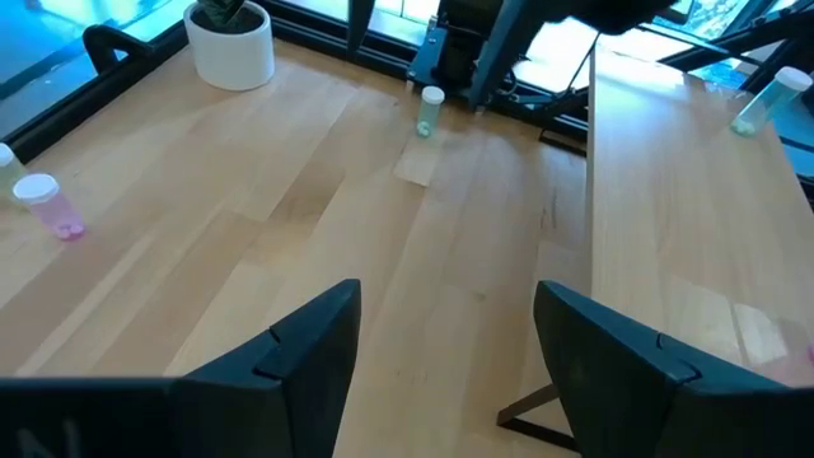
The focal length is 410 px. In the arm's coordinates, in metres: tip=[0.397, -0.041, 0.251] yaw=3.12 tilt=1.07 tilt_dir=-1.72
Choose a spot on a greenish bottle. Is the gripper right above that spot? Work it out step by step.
Greenish bottle: at (431, 110)
Where the gripper would land: below the picture
Offset right in the picture ≈ 0.058 m
Offset up in the picture ≈ 0.392 m
Picture right, in the arm's axes = (cos(yaw), sin(yaw)) = (cos(3.12), sin(3.12)) = (-1.000, 0.022)
Picture up, in the arm's axes = (-sin(yaw), cos(yaw)) = (-0.022, -1.000)
Move = offset right × picture right + offset up × picture up = 0.058 × (-1.000, 0.022) + 0.392 × (-0.022, -1.000) = (-0.067, -0.391) m
New position = tip + move = (0.397, -0.041) + (-0.067, -0.391) = (0.330, -0.432) m
Length of the move = √((-0.067)² + (-0.391)²) = 0.397 m
Lined up (within 0.02 m)? 0.397 ≥ 0.02, so no
